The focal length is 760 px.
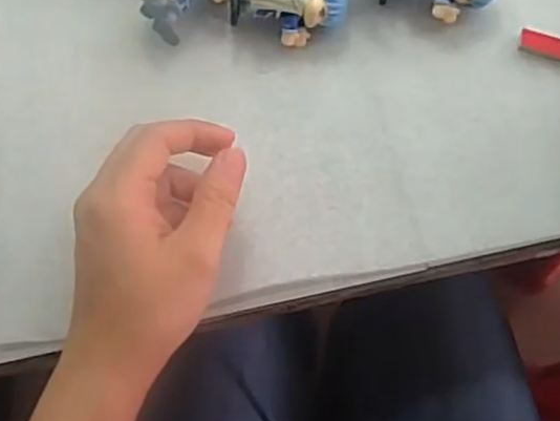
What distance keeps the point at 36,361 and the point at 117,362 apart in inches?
2.62

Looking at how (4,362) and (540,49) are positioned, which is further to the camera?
(540,49)

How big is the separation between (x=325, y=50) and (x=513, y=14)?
0.363 ft

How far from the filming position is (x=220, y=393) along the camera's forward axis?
0.507 m

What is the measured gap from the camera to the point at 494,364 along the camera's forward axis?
524 mm

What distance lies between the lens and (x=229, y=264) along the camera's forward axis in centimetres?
36.4

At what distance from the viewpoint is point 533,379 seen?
3.527 feet

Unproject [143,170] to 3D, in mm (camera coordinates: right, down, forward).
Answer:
(-58, -17, 319)

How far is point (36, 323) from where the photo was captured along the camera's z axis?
1.183 ft

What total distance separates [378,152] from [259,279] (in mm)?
94

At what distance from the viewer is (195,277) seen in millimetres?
319

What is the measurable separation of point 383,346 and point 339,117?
0.205 meters

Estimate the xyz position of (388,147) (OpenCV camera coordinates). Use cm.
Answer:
(5.7, -3.3, 39.6)

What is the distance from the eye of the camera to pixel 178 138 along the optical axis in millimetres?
336

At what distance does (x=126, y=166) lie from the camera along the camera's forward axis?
1.040 feet

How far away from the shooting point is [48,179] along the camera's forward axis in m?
0.378

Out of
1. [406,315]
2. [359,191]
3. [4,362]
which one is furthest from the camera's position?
[406,315]

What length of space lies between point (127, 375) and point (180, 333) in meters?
0.028

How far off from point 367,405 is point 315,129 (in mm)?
237

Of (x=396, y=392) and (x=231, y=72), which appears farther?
(x=396, y=392)

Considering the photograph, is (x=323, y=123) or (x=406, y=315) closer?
(x=323, y=123)

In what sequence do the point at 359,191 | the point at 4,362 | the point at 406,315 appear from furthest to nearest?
the point at 406,315 → the point at 359,191 → the point at 4,362

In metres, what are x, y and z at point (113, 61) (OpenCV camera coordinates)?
(-0.089, -0.080, 0.406)
